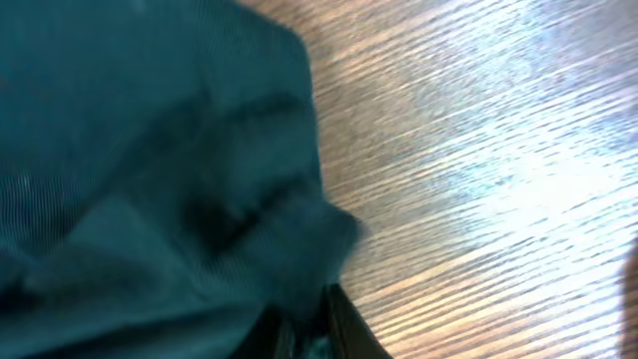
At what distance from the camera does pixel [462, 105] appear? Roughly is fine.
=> 5 inches
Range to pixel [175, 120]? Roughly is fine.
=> 5 inches
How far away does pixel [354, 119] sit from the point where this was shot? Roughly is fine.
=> 5 inches
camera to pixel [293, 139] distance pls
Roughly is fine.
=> 5 inches
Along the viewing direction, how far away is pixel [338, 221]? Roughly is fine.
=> 5 inches
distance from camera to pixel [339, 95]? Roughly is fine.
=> 4 inches
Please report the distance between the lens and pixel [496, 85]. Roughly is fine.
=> 4 inches
